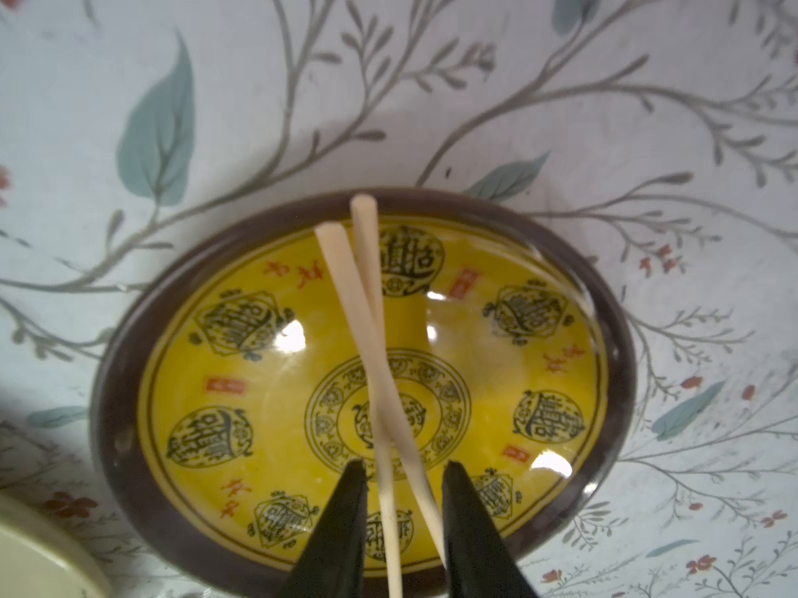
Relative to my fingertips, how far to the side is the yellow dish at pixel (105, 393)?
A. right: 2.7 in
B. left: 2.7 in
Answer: B. left: 2.7 in
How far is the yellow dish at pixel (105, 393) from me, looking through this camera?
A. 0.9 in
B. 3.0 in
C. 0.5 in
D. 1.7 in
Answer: B. 3.0 in
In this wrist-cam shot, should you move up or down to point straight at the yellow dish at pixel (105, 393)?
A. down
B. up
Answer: B. up
